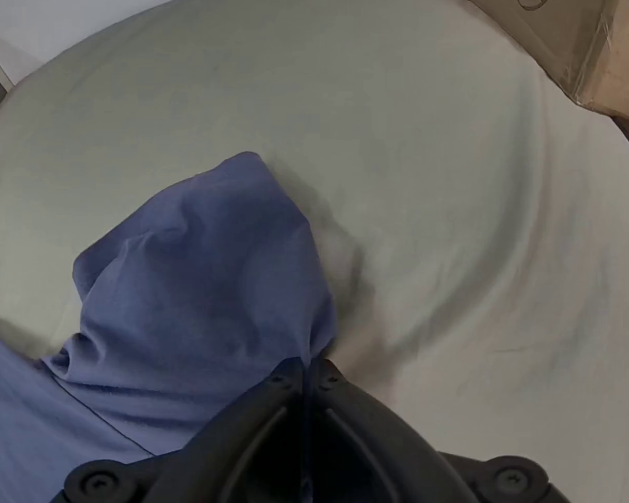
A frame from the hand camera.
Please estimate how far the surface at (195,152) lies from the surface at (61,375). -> 17.6 centimetres
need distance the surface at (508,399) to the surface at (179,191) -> 19.5 centimetres
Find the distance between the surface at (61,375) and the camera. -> 12.0 centimetres
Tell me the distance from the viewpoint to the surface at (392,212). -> 15.6 centimetres
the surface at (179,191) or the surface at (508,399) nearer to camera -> the surface at (508,399)
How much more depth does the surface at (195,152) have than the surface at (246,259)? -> 5.8 centimetres
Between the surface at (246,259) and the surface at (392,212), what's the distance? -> 8.1 centimetres
